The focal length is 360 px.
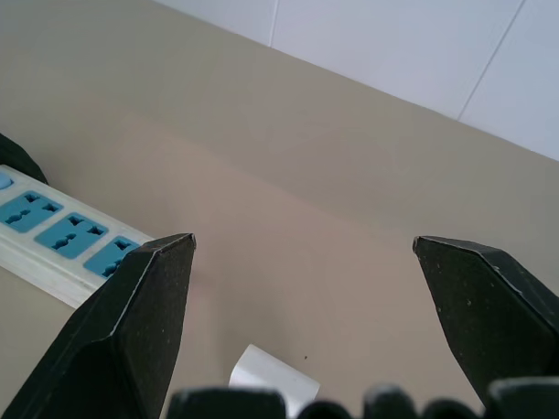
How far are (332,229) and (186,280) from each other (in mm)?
265

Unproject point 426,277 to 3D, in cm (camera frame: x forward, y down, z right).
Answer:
(9.7, 1.8, 4.0)

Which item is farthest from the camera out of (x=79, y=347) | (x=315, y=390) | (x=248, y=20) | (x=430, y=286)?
(x=248, y=20)

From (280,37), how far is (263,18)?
0.04m

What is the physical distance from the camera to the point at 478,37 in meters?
0.53

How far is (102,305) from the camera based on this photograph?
0.204 feet

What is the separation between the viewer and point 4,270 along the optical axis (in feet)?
0.81

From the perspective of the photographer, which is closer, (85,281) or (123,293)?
(123,293)

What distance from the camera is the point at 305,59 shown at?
66.1 centimetres

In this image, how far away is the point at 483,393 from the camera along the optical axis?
0.07m

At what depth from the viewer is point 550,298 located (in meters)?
0.06

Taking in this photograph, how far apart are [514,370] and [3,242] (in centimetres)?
27.8

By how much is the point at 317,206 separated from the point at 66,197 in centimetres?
22.5

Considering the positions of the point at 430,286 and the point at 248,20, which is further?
the point at 248,20

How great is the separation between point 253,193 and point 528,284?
0.31m

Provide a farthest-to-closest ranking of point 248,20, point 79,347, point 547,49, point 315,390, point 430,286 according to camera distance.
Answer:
point 248,20 → point 547,49 → point 315,390 → point 430,286 → point 79,347

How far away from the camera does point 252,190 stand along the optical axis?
1.218ft

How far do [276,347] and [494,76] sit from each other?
1.744 feet

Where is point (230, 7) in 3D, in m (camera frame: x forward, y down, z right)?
(0.678, -0.383, -0.094)

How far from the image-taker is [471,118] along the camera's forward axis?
586mm

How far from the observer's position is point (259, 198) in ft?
1.19

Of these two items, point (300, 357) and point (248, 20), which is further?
point (248, 20)

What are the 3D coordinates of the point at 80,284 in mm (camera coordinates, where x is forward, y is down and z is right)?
(220, 46, -123)
